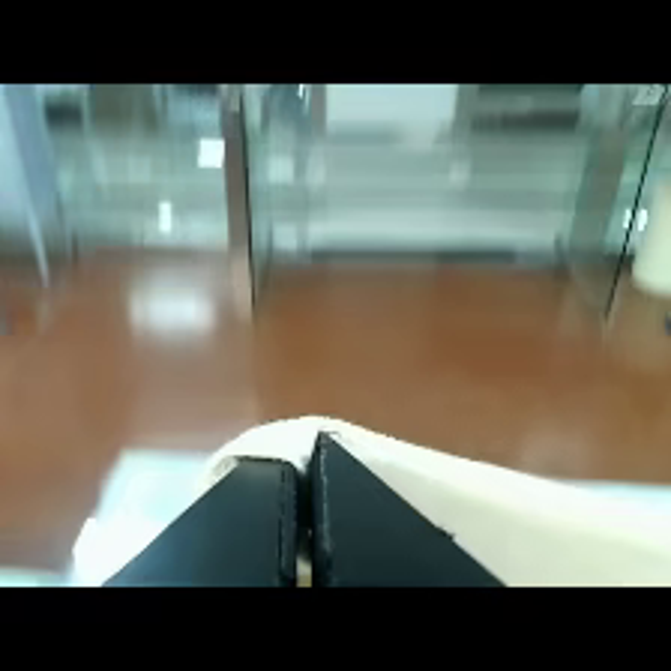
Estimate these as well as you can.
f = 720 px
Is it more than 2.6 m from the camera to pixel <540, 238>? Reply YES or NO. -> NO
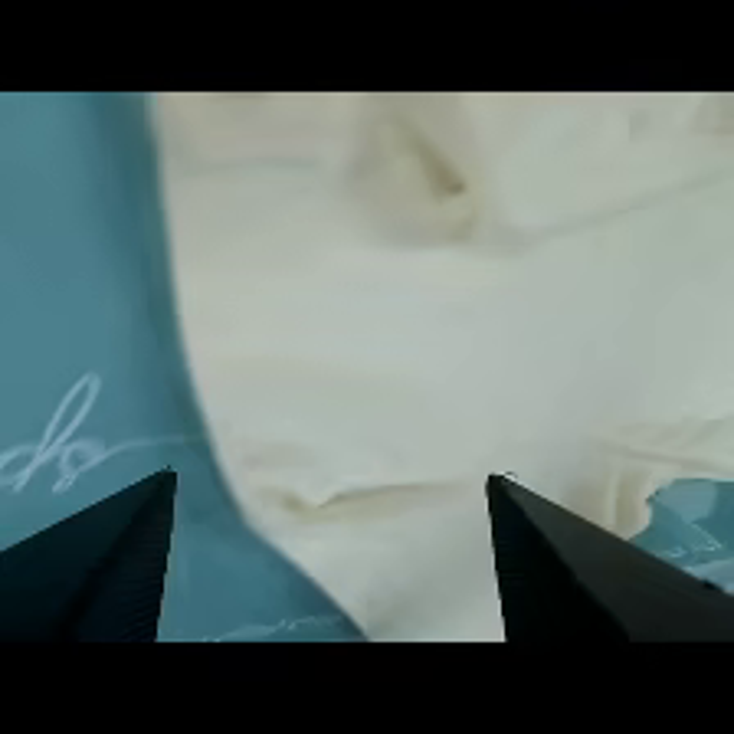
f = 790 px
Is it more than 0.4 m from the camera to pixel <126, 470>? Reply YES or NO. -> NO
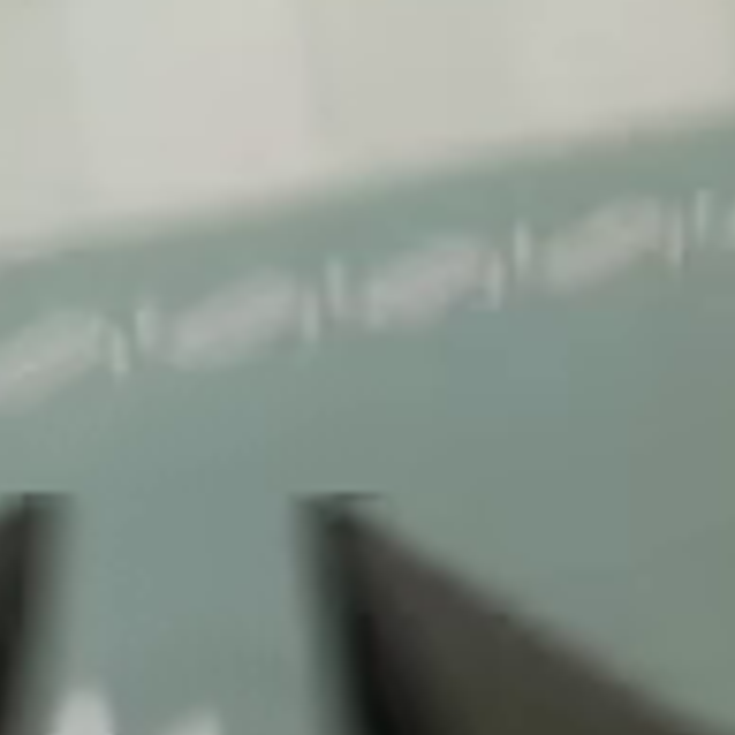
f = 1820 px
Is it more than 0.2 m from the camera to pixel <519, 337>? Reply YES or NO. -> YES
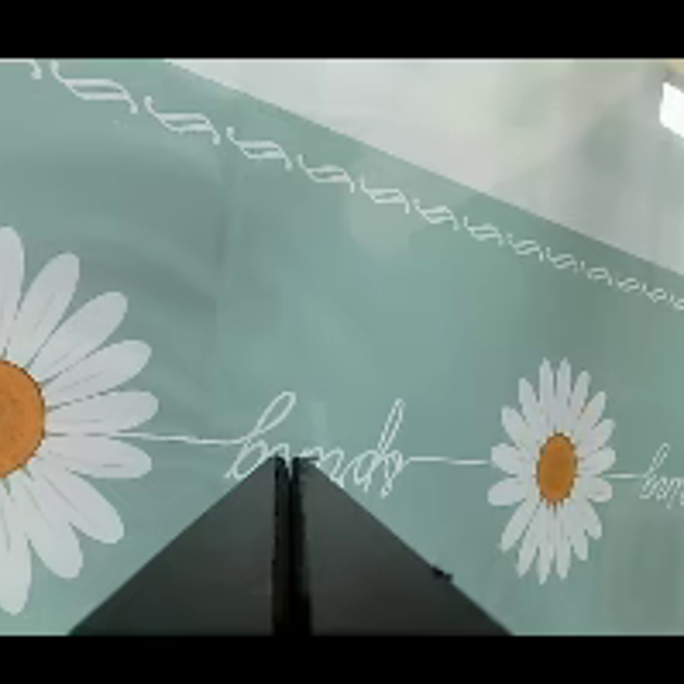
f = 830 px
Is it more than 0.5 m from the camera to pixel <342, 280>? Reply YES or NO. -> NO
